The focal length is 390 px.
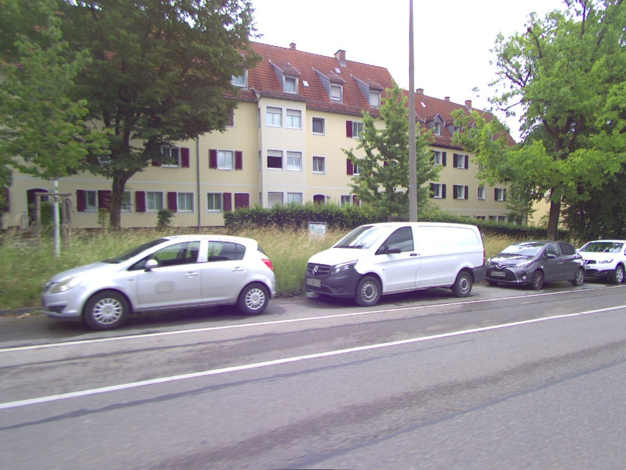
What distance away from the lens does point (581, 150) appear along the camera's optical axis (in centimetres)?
2268

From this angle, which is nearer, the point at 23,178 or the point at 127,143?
the point at 127,143

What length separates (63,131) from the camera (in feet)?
33.8

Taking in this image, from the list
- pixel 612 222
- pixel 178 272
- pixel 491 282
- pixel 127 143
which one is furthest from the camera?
pixel 612 222

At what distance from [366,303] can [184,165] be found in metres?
20.7

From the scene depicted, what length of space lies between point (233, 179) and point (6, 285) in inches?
809

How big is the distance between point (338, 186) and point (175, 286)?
25.2m

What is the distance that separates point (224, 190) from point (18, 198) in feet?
38.4

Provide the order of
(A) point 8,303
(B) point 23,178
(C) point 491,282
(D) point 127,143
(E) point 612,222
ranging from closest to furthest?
(A) point 8,303 < (C) point 491,282 < (D) point 127,143 < (B) point 23,178 < (E) point 612,222

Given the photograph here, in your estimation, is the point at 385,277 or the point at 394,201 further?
the point at 394,201

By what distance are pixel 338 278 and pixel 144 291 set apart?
3.82 m

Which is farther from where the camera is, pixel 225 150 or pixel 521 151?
pixel 225 150

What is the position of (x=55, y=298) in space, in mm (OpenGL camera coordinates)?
(-3874, -918, -5823)

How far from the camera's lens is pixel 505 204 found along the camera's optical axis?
116ft

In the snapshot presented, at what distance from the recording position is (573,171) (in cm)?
2014

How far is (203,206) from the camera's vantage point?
26476 millimetres

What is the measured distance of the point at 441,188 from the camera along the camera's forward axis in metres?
36.4

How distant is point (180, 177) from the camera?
25.7 meters

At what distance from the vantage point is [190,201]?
26.3m

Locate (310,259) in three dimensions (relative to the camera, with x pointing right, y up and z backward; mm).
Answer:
(-71, -570, -9188)

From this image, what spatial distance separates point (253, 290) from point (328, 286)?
1.80 metres

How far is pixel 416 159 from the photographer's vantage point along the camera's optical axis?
1572 cm

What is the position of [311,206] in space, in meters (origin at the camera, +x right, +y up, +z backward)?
(-0.07, 1.54, -21.71)
